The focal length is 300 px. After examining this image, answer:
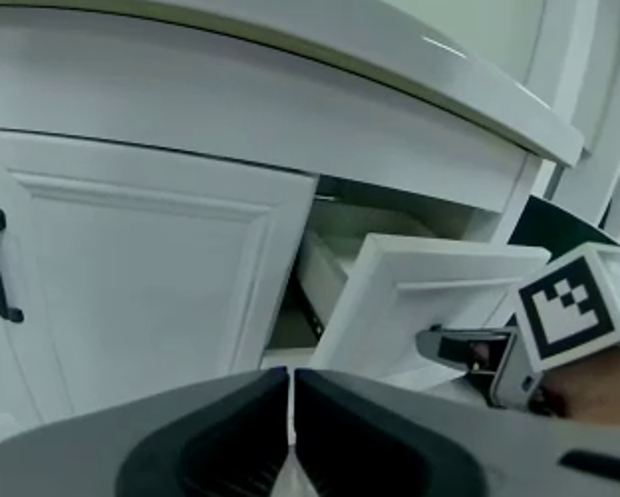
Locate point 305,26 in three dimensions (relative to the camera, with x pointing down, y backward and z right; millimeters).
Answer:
(-145, -167, -1)

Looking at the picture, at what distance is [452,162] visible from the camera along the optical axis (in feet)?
1.03

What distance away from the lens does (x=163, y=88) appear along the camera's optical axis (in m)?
0.19

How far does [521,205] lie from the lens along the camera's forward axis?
0.40m

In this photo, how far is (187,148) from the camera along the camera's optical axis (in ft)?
0.71

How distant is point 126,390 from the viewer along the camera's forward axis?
329 mm

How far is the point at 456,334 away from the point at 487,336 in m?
0.03

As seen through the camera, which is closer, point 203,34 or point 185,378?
point 203,34

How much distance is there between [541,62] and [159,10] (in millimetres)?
1580

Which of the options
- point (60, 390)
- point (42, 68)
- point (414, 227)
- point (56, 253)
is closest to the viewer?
point (42, 68)

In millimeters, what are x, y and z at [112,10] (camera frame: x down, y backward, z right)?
(-158, -141, -131)

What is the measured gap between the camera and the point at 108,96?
6.89 inches

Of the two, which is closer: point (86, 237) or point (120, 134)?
point (120, 134)

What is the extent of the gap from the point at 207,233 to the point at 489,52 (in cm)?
132.6

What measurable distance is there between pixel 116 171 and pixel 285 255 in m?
0.17

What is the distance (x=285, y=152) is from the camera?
0.25 metres

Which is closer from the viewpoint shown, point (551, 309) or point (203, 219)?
point (551, 309)

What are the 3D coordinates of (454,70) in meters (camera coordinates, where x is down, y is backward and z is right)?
(-0.148, -0.218, 0.125)

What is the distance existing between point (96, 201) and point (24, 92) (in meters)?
0.10

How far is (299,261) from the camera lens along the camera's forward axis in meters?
0.34

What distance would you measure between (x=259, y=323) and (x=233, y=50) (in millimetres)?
274

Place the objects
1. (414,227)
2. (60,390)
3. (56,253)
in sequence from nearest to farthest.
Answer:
(56,253) → (60,390) → (414,227)

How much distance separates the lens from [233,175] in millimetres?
241
